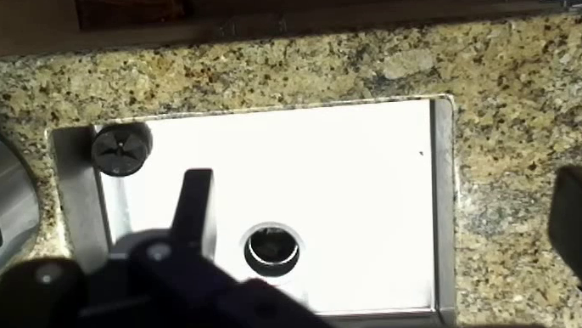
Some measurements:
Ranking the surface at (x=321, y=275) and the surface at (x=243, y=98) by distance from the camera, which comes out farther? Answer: The surface at (x=321, y=275)
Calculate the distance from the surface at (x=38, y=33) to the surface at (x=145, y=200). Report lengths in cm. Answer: Roughly 51.3 centimeters
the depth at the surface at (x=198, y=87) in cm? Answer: Roughly 77.0 centimeters
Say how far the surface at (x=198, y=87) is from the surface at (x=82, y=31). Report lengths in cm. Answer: Roughly 86.8 centimeters
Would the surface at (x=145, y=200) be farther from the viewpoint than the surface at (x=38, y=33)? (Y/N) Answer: N
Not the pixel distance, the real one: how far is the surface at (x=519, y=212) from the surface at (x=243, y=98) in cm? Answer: Roughly 38.2 centimeters
